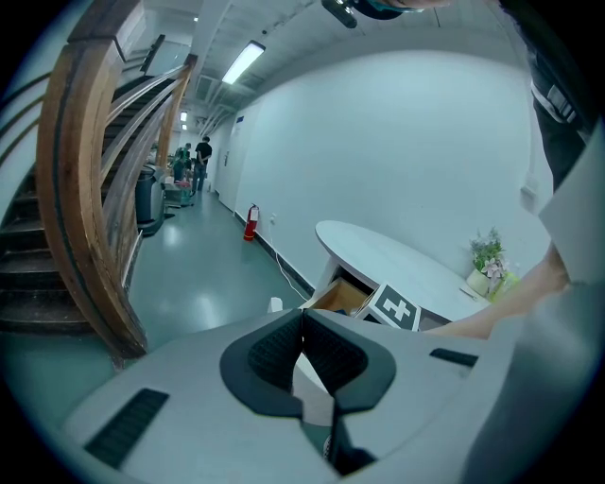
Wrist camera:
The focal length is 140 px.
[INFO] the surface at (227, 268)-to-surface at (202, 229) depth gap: 0.51 m
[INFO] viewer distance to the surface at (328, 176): 1.08 m
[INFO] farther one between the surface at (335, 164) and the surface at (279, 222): the surface at (279, 222)
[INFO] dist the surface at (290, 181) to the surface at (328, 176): 0.47 m
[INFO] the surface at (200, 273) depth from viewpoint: 1.11 m
